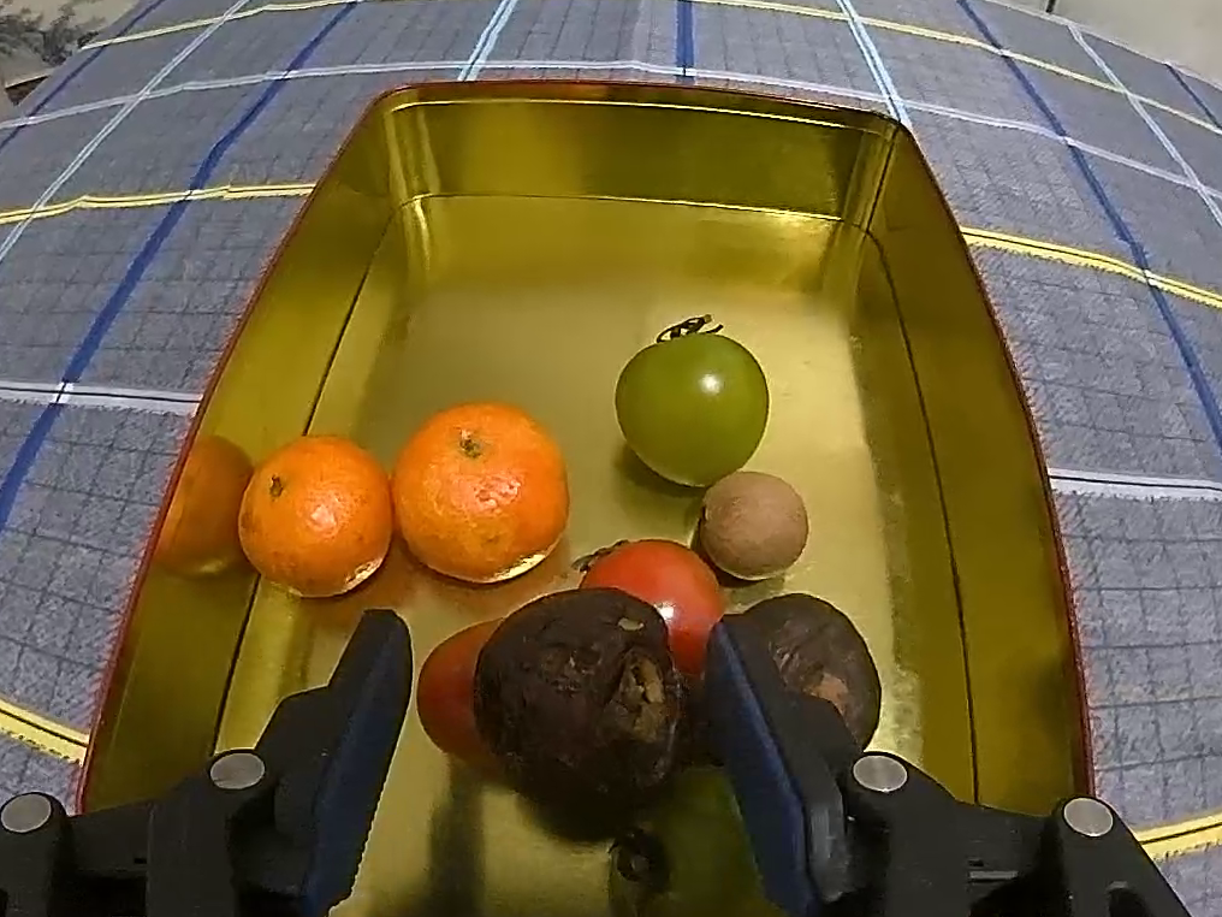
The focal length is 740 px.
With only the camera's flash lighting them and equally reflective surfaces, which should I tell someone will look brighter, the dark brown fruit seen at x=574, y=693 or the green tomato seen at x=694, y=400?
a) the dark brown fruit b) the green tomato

a)

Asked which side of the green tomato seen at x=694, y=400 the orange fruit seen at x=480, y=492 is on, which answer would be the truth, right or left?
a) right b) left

b)

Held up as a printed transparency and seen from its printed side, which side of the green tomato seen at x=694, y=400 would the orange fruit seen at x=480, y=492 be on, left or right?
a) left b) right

a)

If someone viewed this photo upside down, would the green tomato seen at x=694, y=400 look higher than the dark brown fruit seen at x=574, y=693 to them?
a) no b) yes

a)

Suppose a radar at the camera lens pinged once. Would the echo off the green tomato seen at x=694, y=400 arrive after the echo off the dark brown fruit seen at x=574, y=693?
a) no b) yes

b)

